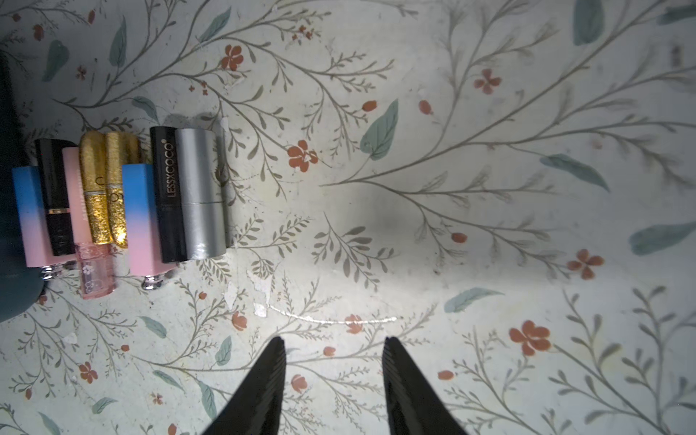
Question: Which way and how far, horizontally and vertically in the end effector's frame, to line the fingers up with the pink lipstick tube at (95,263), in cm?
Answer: left 17.9 cm / down 2.4 cm

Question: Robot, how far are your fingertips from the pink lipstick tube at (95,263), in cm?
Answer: 19.8 cm

